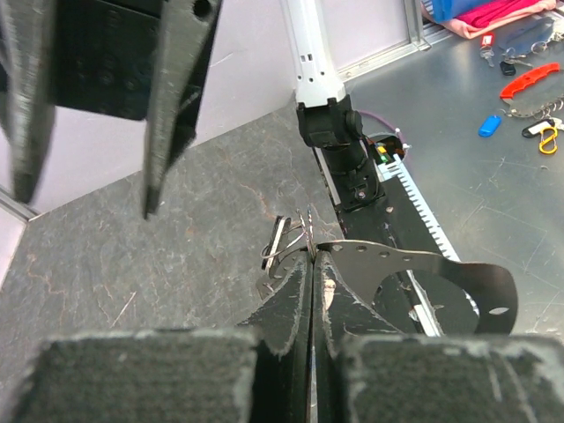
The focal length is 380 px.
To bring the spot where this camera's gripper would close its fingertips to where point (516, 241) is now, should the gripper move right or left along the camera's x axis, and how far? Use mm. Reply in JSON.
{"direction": "right", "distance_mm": 288}

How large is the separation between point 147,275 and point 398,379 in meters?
0.708

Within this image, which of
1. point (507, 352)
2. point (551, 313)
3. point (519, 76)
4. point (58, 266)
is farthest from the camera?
point (58, 266)

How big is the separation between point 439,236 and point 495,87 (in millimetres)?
330

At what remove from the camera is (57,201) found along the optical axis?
99.4cm

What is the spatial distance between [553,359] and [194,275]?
0.647 metres

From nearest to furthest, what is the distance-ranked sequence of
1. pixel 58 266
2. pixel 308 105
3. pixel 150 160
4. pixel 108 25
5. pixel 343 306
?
pixel 343 306, pixel 150 160, pixel 108 25, pixel 308 105, pixel 58 266

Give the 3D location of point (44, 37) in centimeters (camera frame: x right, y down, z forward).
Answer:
(-7.5, -5.6, 12.9)

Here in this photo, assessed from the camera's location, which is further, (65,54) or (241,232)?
(241,232)

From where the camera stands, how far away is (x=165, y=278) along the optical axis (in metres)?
0.668

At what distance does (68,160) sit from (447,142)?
0.824 m

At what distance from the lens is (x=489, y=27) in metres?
0.732

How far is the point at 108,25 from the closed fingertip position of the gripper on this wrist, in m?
0.131

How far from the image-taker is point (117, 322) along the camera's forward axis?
25.57 inches

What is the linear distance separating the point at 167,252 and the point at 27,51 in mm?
606

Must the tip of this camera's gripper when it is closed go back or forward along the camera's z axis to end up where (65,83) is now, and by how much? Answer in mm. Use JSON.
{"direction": "forward", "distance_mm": 27}

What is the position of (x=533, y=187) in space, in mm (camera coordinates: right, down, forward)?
(349, -34, 495)

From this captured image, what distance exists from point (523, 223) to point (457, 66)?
0.387m

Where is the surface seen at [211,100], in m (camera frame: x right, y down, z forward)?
(-0.153, -0.247, 0.862)

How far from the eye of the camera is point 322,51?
502 mm

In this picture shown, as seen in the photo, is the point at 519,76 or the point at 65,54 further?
the point at 519,76

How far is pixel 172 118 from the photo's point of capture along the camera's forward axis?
140 millimetres

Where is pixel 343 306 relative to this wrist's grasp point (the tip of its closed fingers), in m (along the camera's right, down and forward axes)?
(0.002, 0.004, -0.056)

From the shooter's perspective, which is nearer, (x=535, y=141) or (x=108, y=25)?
(x=108, y=25)

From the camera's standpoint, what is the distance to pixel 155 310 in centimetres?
63.3

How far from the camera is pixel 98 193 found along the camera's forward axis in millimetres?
928

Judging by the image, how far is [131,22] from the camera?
0.557ft
